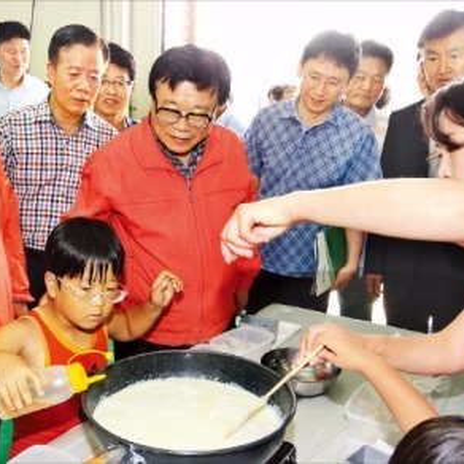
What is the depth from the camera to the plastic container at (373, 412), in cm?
122.9
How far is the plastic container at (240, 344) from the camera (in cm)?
169.1
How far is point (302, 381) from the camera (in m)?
1.38
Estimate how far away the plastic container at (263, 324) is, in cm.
181.9
